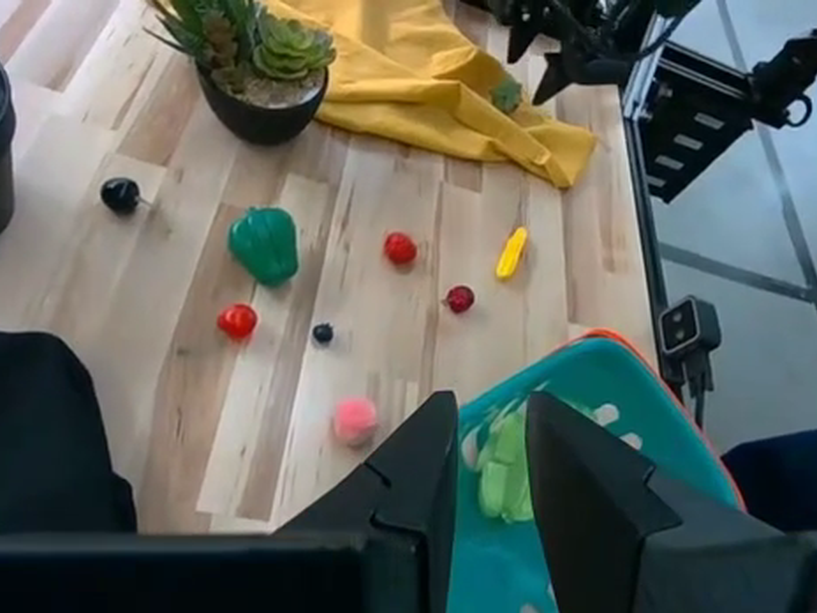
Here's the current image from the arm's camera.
Find the true width of the green toy pepper @ <263, 231>.

Approximately 46 mm

Can you measure the pink ball @ <353, 420> to the green toy pepper @ <263, 231>?

Approximately 146 mm

Work out how far the green toy pepper @ <263, 231> is from the camera's viewpoint.

Approximately 400 mm

